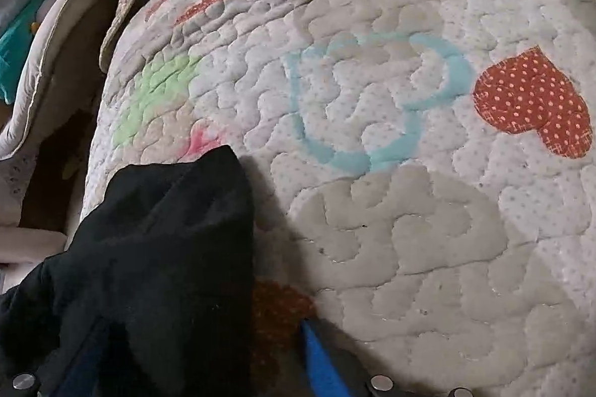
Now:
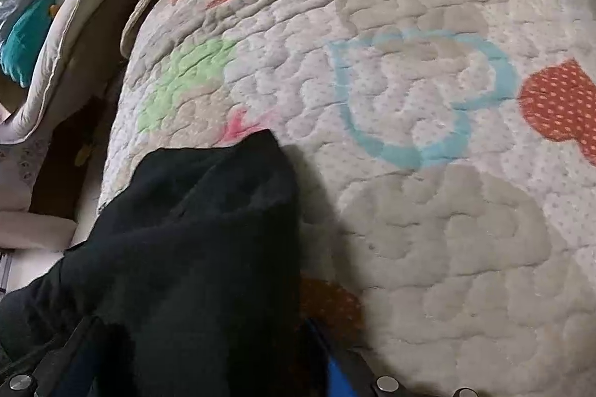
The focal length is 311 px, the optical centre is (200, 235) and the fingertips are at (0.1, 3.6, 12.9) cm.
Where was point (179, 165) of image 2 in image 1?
[147, 180]
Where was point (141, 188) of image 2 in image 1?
[114, 202]
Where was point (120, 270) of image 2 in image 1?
[92, 278]
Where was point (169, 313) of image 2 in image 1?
[140, 318]
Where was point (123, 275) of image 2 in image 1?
[95, 282]
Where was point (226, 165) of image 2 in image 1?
[189, 180]
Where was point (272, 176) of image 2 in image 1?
[229, 190]
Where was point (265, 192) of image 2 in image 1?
[222, 206]
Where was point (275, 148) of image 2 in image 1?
[233, 161]
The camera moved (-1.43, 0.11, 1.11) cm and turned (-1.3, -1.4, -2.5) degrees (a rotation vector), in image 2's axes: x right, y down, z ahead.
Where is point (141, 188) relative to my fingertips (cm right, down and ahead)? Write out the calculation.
In image 1: (114, 202)
Lens distortion: too large to triangulate
Estimated depth ~ 16.4 cm
Right of the camera ~ -3.2 cm
Down from the camera ~ -2.6 cm
From the fingertips = (right, down, depth) - fingertips = (-3.2, -2.6, 16.4) - (0.1, 3.6, 12.9) = (-3.3, -6.2, 3.5) cm
Between the fingers? no
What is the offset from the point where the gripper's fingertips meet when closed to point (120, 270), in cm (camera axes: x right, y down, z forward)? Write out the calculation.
In image 1: (92, 278)
Lens distortion: too large to triangulate
Estimated depth ~ 12.8 cm
Right of the camera = (x - centre x) * depth / focal length = (120 - 200) * 12.8 / 311 = -3.3 cm
Down from the camera = (y - centre y) * depth / focal length = (270 - 235) * 12.8 / 311 = 1.4 cm
From the fingertips = (right, down, depth) - fingertips = (-3.3, 1.4, 12.8) - (0.1, 3.6, 12.9) = (-3.4, -2.2, -0.1) cm
Between the fingers? no
